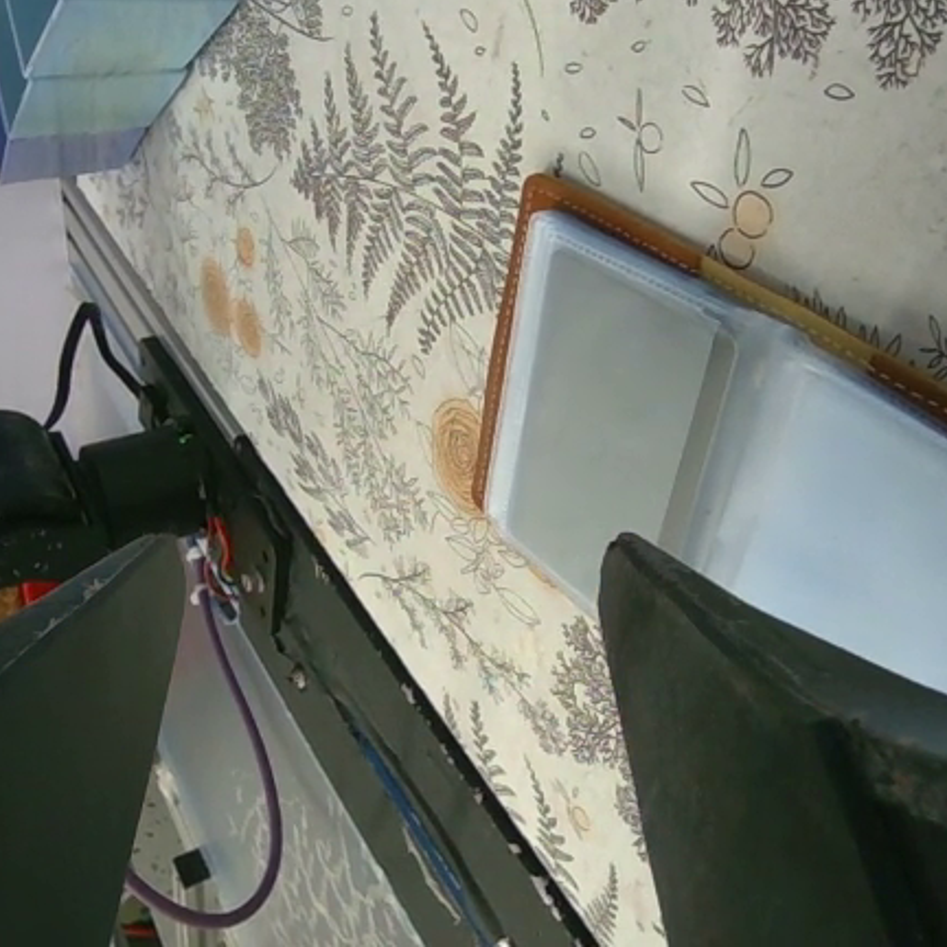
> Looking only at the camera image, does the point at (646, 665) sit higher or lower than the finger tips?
Lower.
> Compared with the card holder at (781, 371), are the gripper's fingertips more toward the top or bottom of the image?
Bottom.
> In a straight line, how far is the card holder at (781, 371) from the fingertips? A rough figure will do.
8 cm.
